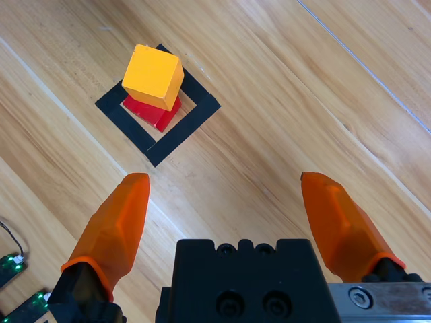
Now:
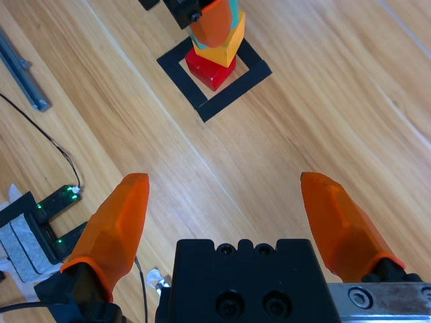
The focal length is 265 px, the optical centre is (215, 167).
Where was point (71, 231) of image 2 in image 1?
[20, 305]
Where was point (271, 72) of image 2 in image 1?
[219, 106]
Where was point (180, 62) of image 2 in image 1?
[121, 104]
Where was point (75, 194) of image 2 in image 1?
[18, 264]
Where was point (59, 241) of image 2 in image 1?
[6, 320]
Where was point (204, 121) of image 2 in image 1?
[154, 165]
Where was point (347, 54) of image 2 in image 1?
[295, 80]
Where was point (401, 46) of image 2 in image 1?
[346, 68]
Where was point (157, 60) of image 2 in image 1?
[96, 103]
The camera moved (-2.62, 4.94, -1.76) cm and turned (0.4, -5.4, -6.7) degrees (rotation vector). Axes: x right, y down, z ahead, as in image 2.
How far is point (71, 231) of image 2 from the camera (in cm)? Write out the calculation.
Match in image 1: (20, 305)
Lens distortion: small
Corrected for the turn = (20, 305) rotated by (-0.4, 5.4, 6.7) degrees = (42, 278)
Parallax in y = 278 - 231 = 47 px
Pixels from centre = 278 - 167 = 111 px
Depth = (focal length * move down - pixels from centre * move ahead) / parallax = (265 * 4.94 - 111 * (-1.76)) / 47 = (1309.1 - (-195.36)) / 47 = 1504.46 / 47 = 32.0 cm
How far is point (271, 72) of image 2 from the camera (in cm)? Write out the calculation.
Match in image 1: (219, 106)
Lens distortion: small
Corrected for the turn = (219, 106) rotated by (-0.4, 5.4, 6.7) degrees = (251, 110)
Parallax in y = 110 - 72 = 38 px
Pixels from centre = 110 - 167 = -57 px
Depth = (focal length * move down - pixels from centre * move ahead) / parallax = (265 * 4.94 - (-57) * (-1.76)) / 38 = (1309.1 - 100.32) / 38 = 1208.78 / 38 = 31.8 cm
